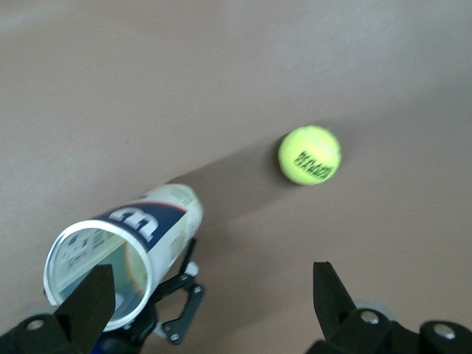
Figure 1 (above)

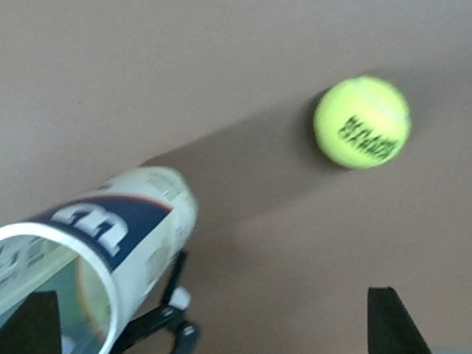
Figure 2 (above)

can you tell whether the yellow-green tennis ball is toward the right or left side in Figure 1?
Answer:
right
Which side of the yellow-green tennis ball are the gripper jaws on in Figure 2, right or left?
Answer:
left
